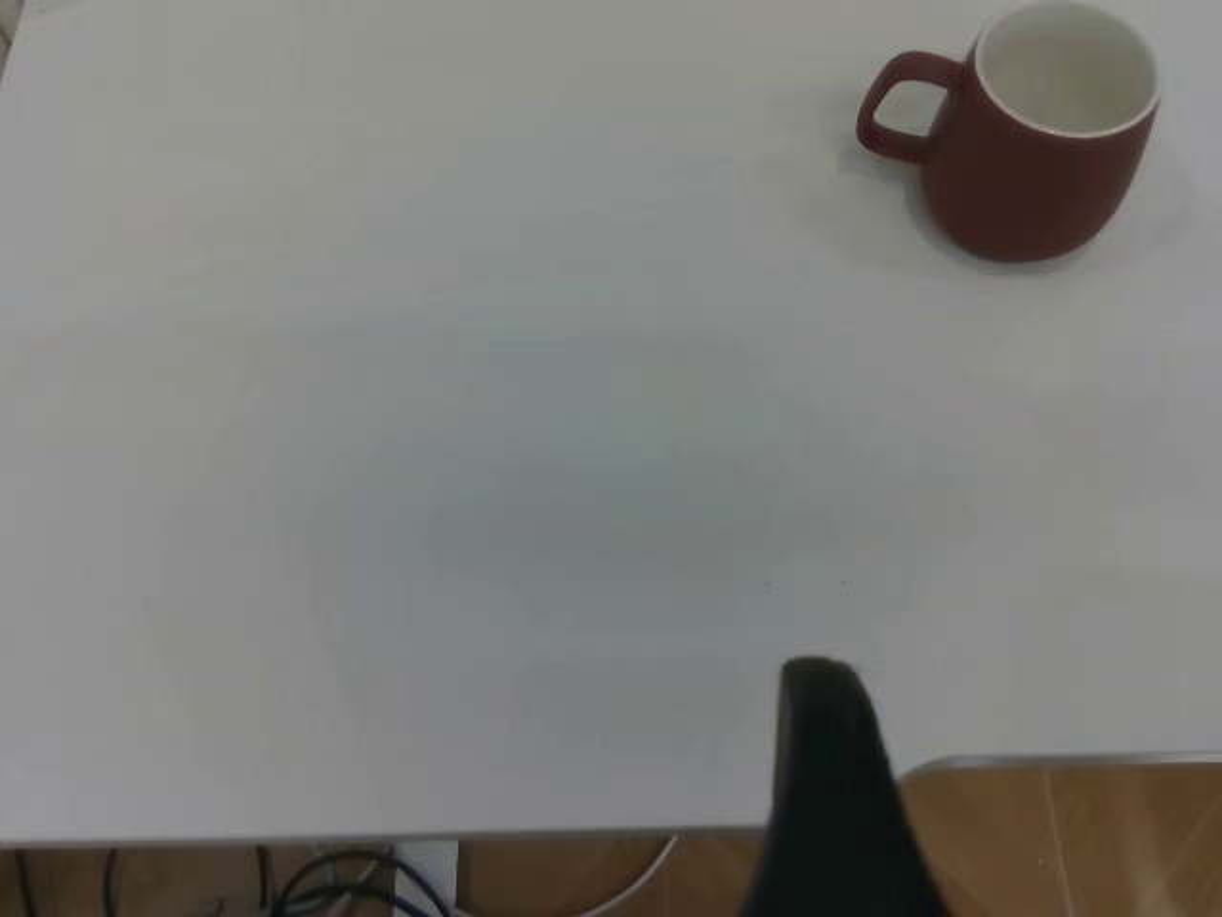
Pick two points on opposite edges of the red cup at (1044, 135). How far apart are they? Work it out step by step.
Physical span ≈ 10.0 cm
Endpoints: (968, 54), (1114, 210)
Span in the image = √((1114 - 968)² + (210 - 54)²) = 214 px
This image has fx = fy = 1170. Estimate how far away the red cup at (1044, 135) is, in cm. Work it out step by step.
Depth = focal length · physical span / span in the image = 1170 · 10.0 / 214 = 54.7 cm
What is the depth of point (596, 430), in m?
0.536
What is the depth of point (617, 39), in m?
0.637
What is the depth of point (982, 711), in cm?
47.7
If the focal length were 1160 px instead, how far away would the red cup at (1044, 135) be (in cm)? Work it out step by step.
Depth = focal length · physical span / span in the image = 1160 · 10.0 / 214 = 54.2 cm
